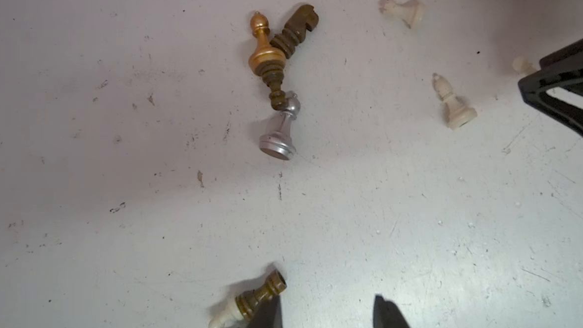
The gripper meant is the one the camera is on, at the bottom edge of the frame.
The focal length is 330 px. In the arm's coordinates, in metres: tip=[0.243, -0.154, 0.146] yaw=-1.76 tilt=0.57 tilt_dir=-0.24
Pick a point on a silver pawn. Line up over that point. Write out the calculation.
Silver pawn: pixel (278, 135)
Going straight down, the gripper lands at: (318, 231)
Error right in the picture ≈ -0.026 m
Error up in the picture ≈ 0.060 m
Picture right, in the arm's axes = (cos(yaw), sin(yaw)) = (cos(-1.76), sin(-1.76)) = (-0.188, -0.982)
Picture up, in the arm's axes = (-sin(yaw), cos(yaw)) = (0.982, -0.188)
Move = error right × picture right + error up × picture up = -0.026 × (-0.188, -0.982) + 0.060 × (0.982, -0.188) = (0.064, 0.014) m
New position = tip + move = (0.243, -0.154) + (0.064, 0.014) = (0.307, -0.140) m
Length of the move = √(0.064² + 0.014²) = 0.066 m
Lined up to begin with (within 0.02 m)? 0.066 ≥ 0.02, so no
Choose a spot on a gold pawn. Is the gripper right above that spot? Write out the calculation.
Gold pawn: pixel (265, 50)
Going straight down, the gripper lands at: (318, 231)
Error right in the picture ≈ -0.034 m
Error up in the picture ≈ 0.112 m
Picture right, in the arm's axes = (cos(yaw), sin(yaw)) = (cos(-1.76), sin(-1.76)) = (-0.188, -0.982)
Picture up, in the arm's axes = (-sin(yaw), cos(yaw)) = (0.982, -0.188)
Move = error right × picture right + error up × picture up = -0.034 × (-0.188, -0.982) + 0.112 × (0.982, -0.188) = (0.116, 0.012) m
New position = tip + move = (0.243, -0.154) + (0.116, 0.012) = (0.359, -0.142) m
Length of the move = √(0.116² + 0.012²) = 0.117 m
Lined up (within 0.02 m)? 0.117 ≥ 0.02, so no
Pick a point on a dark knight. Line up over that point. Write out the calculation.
Dark knight: pixel (297, 33)
Going straight down, the gripper lands at: (318, 231)
Error right in the picture ≈ -0.014 m
Error up in the picture ≈ 0.126 m
Picture right, in the arm's axes = (cos(yaw), sin(yaw)) = (cos(-1.76), sin(-1.76)) = (-0.188, -0.982)
Picture up, in the arm's axes = (-sin(yaw), cos(yaw)) = (0.982, -0.188)
Move = error right × picture right + error up × picture up = -0.014 × (-0.188, -0.982) + 0.126 × (0.982, -0.188) = (0.126, -0.010) m
New position = tip + move = (0.243, -0.154) + (0.126, -0.010) = (0.369, -0.164) m
Length of the move = √(0.126² + (-0.010)²) = 0.126 m
Lined up to begin with (within 0.02 m)? 0.126 ≥ 0.02, so no
